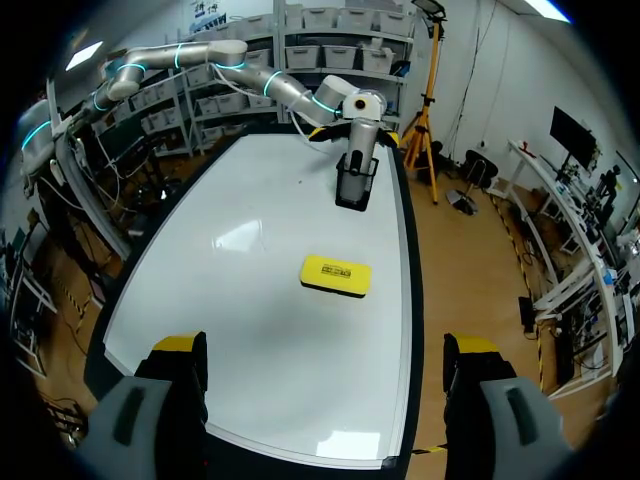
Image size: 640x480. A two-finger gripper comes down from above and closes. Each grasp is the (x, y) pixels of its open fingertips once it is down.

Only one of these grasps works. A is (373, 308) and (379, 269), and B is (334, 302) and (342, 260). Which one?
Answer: B

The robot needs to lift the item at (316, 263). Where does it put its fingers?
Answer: [[312, 298], [323, 255]]

